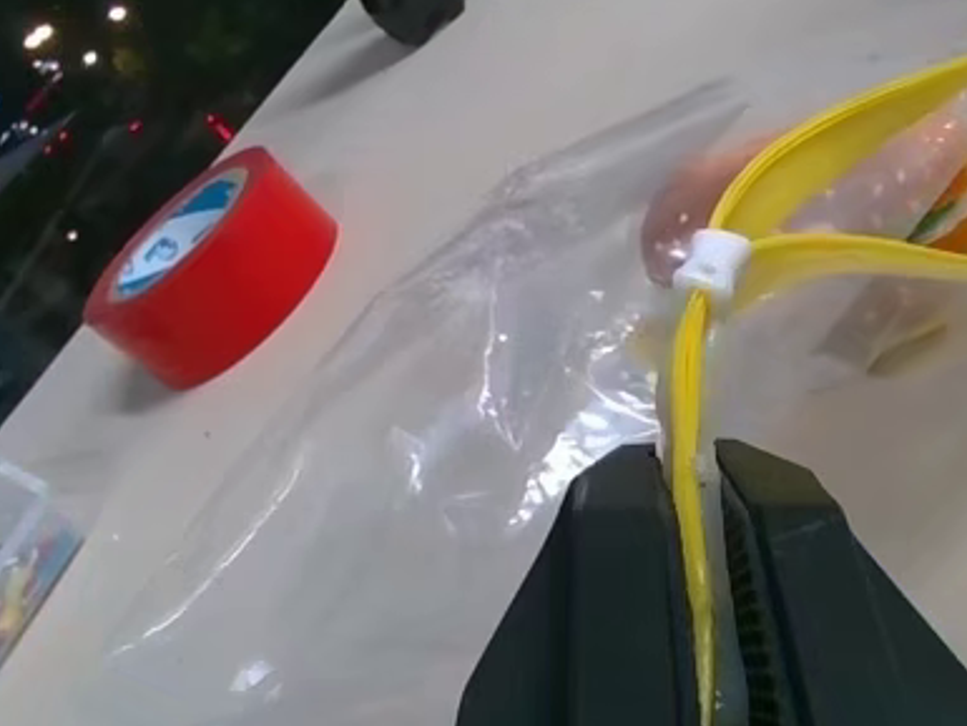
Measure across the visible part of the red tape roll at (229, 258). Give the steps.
Physical span: about 9.8 cm
Opposite edges: (133, 355), (300, 188)
Span in pixels = sqrt((300 - 133)^2 + (355 - 188)^2) = 236 px
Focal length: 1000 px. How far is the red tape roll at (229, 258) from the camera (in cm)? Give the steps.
Distance from the camera = focal length * physical span / span in pixels = 1000 * 9.8 / 236 = 41.5 cm
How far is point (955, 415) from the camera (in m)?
0.179
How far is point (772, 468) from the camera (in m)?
0.086
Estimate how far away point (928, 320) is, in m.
0.196
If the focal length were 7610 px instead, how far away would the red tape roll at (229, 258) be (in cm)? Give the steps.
Distance from the camera = focal length * physical span / span in pixels = 7610 * 9.8 / 236 = 316.0 cm
